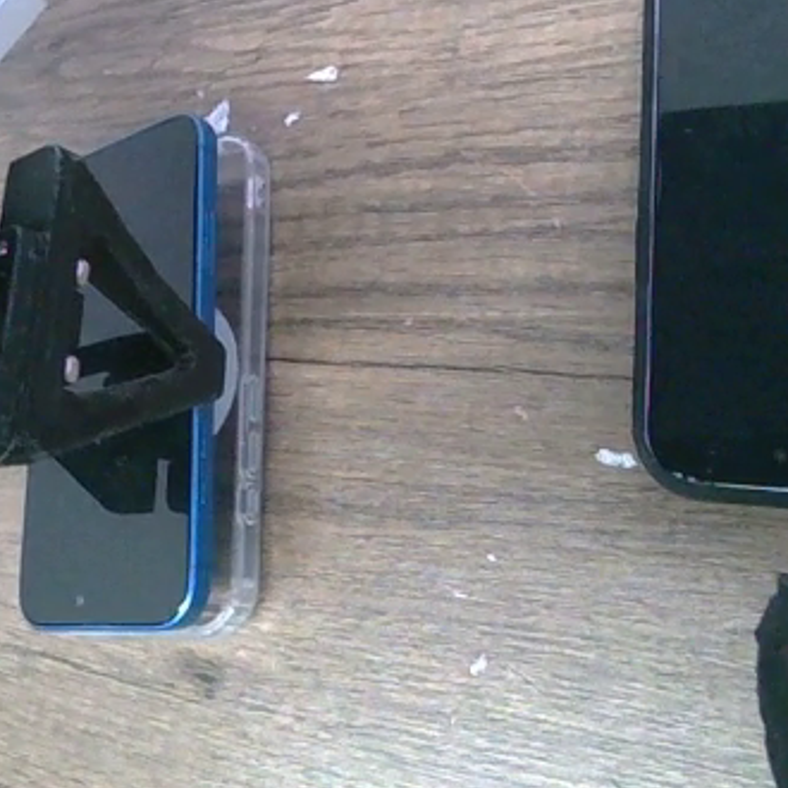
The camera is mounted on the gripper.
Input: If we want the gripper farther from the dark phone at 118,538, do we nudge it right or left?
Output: right
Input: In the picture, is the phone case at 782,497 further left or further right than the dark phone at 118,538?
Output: right
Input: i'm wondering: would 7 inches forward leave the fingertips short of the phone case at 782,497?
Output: no
